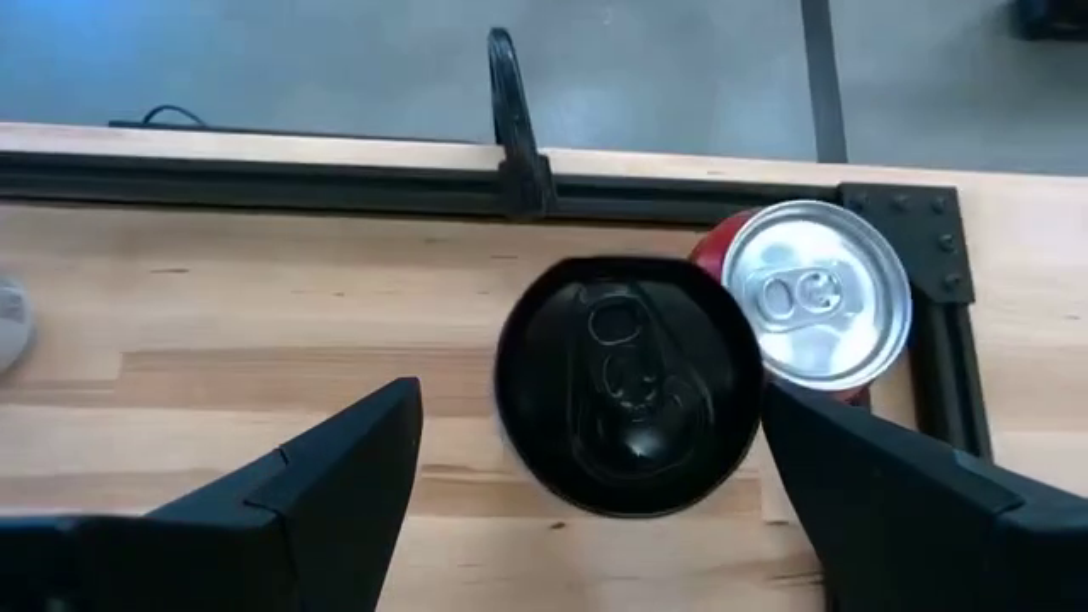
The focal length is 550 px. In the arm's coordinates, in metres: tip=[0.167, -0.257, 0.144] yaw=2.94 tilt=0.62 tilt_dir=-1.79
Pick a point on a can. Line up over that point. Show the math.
Can: pixel (806, 264)
Where the gripper would land: (607, 398)
Gap right in the image: about 0.061 m
Gap up in the image: about 0.041 m
Image right, in the arm's axes = (cos(yaw), sin(yaw)) = (cos(2.94), sin(2.94)) = (-0.980, 0.200)
Image up, in the arm's axes = (-sin(yaw), cos(yaw)) = (-0.200, -0.980)
Move = gap right * image right + gap up * image up = 0.061 * (-0.980, 0.200) + 0.041 * (-0.200, -0.980) = (-0.068, -0.028) m
Target = tip + move = (0.167, -0.257) + (-0.068, -0.028) = (0.099, -0.285) m
Distance to move = sqrt((-0.068)^2 + (-0.028)^2) = 0.074 m
Lined up before moving (within 0.02 m)? 0.074 >= 0.02, so no
